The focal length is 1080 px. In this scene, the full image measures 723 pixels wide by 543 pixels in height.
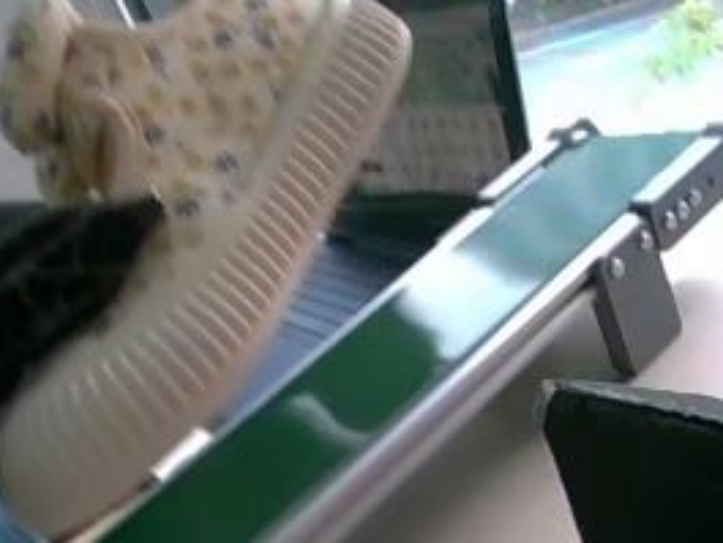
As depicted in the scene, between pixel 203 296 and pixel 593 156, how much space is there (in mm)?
378

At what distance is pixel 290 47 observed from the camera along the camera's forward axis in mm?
315

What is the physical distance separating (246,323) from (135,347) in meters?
0.029

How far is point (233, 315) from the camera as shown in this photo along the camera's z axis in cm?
26.7

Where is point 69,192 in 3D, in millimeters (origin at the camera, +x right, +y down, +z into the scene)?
(-82, -23, 299)

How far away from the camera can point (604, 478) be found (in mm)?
98

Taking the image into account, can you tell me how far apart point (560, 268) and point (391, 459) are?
0.128 m

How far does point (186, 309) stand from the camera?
0.860ft

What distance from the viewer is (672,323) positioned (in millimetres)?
551

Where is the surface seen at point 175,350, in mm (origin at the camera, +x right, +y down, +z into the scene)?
(-45, 19, 258)

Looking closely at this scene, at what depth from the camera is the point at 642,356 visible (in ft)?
1.772

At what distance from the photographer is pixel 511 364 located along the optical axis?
49.4cm

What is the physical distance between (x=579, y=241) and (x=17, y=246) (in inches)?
13.15

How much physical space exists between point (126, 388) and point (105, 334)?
0.017 m

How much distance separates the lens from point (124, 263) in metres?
0.275

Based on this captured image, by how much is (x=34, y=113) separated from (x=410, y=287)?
0.896ft

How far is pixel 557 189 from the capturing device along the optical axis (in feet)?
1.917

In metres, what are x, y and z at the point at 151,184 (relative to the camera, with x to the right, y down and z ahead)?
(-0.056, -0.023, 0.286)
